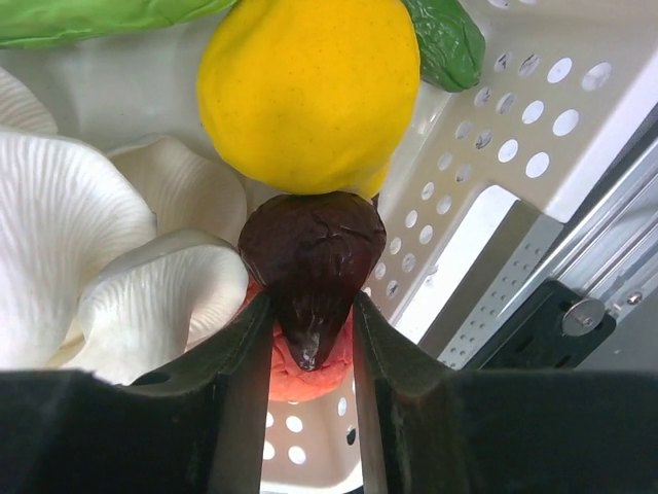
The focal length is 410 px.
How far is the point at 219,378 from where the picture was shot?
7.7 centimetres

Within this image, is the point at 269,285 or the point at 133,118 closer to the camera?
the point at 269,285

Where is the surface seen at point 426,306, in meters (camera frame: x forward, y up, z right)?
(0.161, -0.023, 0.038)

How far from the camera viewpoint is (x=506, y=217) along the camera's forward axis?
0.137 meters

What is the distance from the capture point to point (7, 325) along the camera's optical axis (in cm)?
10.7

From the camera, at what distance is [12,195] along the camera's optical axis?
0.324ft

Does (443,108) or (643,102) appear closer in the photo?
(643,102)

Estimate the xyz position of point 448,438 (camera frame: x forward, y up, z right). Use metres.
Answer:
(0.042, -0.020, 0.012)

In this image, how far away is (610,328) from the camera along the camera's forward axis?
0.274 m

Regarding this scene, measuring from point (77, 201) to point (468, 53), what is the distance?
0.139 meters

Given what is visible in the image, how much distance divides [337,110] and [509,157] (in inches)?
2.64

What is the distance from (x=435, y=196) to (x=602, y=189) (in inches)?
4.84

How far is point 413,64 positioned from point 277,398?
0.131m

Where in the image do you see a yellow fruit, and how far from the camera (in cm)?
(309, 93), 11.2 cm

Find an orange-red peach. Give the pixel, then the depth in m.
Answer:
(303,376), 0.154 m

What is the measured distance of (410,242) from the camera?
0.180 metres

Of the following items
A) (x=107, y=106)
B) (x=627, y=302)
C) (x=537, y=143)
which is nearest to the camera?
(x=537, y=143)

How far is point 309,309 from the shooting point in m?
0.133

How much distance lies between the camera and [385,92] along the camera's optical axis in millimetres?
115
